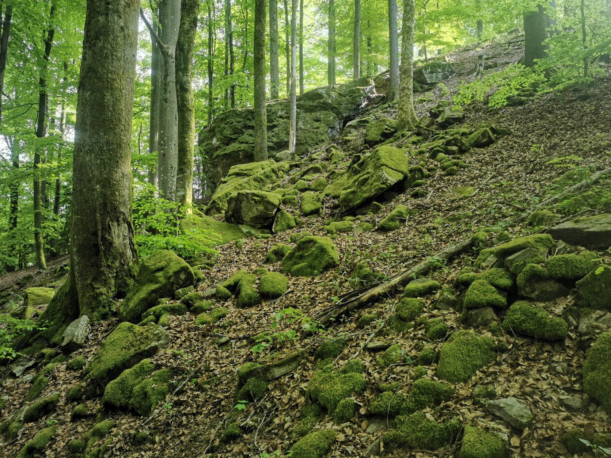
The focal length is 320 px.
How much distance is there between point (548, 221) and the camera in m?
4.28

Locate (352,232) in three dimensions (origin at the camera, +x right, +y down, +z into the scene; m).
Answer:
(1.10, 0.07, 7.53)

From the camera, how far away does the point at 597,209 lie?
407 cm

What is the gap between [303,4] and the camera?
84.3ft

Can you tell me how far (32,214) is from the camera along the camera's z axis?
56.0 ft

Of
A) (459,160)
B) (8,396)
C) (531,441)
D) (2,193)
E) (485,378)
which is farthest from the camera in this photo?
(2,193)

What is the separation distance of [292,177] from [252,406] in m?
9.26

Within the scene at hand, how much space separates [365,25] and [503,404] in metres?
25.8

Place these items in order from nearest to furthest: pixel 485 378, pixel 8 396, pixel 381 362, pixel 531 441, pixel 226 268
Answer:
1. pixel 531 441
2. pixel 485 378
3. pixel 381 362
4. pixel 8 396
5. pixel 226 268

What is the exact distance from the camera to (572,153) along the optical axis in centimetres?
655

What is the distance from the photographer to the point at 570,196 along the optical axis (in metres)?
4.77

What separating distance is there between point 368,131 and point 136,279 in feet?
32.3

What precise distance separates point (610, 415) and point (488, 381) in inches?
30.0

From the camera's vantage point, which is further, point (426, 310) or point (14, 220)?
point (14, 220)

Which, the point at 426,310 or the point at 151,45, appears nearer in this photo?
the point at 426,310

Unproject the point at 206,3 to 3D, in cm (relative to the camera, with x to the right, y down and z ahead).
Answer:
(-620, -1414, 2011)

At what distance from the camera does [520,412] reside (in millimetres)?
2373

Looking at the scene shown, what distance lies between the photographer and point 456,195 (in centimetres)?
715

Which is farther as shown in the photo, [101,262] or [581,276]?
[101,262]

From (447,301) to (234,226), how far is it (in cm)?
656

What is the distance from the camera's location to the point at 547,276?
331 cm

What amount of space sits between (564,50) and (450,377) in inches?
327

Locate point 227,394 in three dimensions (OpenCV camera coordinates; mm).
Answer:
(-957, 2033, 3930)
